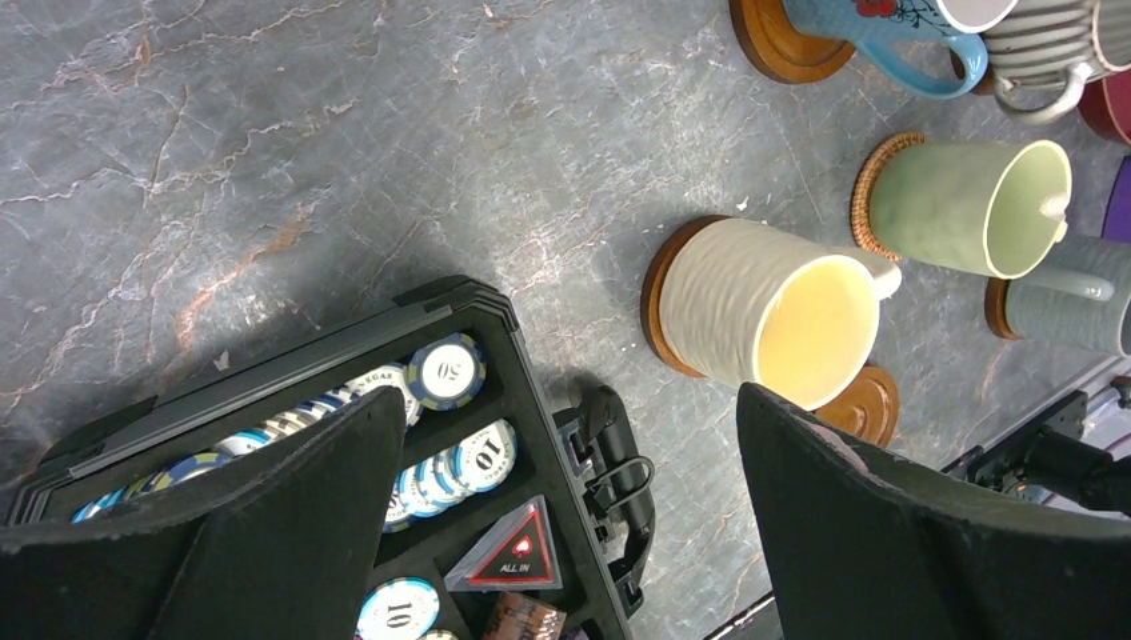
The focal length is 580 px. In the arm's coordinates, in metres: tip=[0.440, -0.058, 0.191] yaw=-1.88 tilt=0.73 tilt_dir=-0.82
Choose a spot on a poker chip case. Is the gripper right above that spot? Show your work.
Poker chip case: pixel (163, 430)
Spot straight below the gripper: (452, 294)
Offset right in the picture ~ -0.120 m
Offset up in the picture ~ -0.042 m
Picture right, in the arm's axes = (cos(yaw), sin(yaw)) = (cos(-1.88), sin(-1.88)) = (-0.304, -0.953)
Picture up, in the arm's axes = (-sin(yaw), cos(yaw)) = (0.953, -0.304)
Move = offset right * picture right + offset up * picture up = -0.120 * (-0.304, -0.953) + (-0.042) * (0.953, -0.304) = (-0.004, 0.127) m
Goal = tip + move = (0.440, -0.058) + (-0.004, 0.127) = (0.436, 0.069) m
Distance to move = sqrt((-0.004)**2 + 0.127**2) = 0.127 m
Lined up (within 0.02 m)? 0.127 >= 0.02, so no
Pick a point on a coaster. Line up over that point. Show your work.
Coaster: pixel (799, 59)
Spot straight below the gripper: (452, 294)
Offset right in the picture ~ 0.233 m
Offset up in the picture ~ 0.122 m
Picture right, in the arm's axes = (cos(yaw), sin(yaw)) = (cos(-1.88), sin(-1.88)) = (-0.304, -0.953)
Picture up, in the arm's axes = (-sin(yaw), cos(yaw)) = (0.953, -0.304)
Move = offset right * picture right + offset up * picture up = 0.233 * (-0.304, -0.953) + 0.122 * (0.953, -0.304) = (0.045, -0.259) m
Goal = tip + move = (0.440, -0.058) + (0.045, -0.259) = (0.485, -0.317) m
Distance to move = sqrt(0.045**2 + (-0.259)**2) = 0.263 m
Already lined up (within 0.02 m)? 0.263 >= 0.02, so no
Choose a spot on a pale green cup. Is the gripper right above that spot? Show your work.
Pale green cup: pixel (967, 196)
Spot straight below the gripper: (452, 294)
Offset right in the picture ~ 0.315 m
Offset up in the picture ~ 0.039 m
Picture right, in the arm's axes = (cos(yaw), sin(yaw)) = (cos(-1.88), sin(-1.88)) = (-0.304, -0.953)
Picture up, in the arm's axes = (-sin(yaw), cos(yaw)) = (0.953, -0.304)
Move = offset right * picture right + offset up * picture up = 0.315 * (-0.304, -0.953) + 0.039 * (0.953, -0.304) = (-0.059, -0.312) m
Goal = tip + move = (0.440, -0.058) + (-0.059, -0.312) = (0.381, -0.370) m
Distance to move = sqrt((-0.059)**2 + (-0.312)**2) = 0.318 m
Lined up (within 0.02 m)? 0.318 >= 0.02, so no
